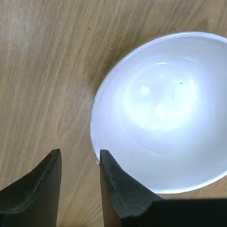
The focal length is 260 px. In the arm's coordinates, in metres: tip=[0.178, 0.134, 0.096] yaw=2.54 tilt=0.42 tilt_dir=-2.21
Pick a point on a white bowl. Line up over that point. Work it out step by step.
White bowl: at (180, 109)
Going straight down, the gripper lands at: (81, 101)
Offset right in the picture ≈ 0.085 m
Offset up in the picture ≈ -0.006 m
Picture right, in the arm's axes = (cos(yaw), sin(yaw)) = (cos(2.54), sin(2.54)) = (-0.824, 0.566)
Picture up, in the arm's axes = (-sin(yaw), cos(yaw)) = (-0.566, -0.824)
Move = offset right * picture right + offset up * picture up = 0.085 * (-0.824, 0.566) + (-0.006) * (-0.566, -0.824) = (-0.067, 0.053) m
Target = tip + move = (0.178, 0.134) + (-0.067, 0.053) = (0.111, 0.187) m
Distance to move = sqrt((-0.067)^2 + 0.053^2) = 0.085 m
Lined up already (within 0.02 m)? 0.085 >= 0.02, so no
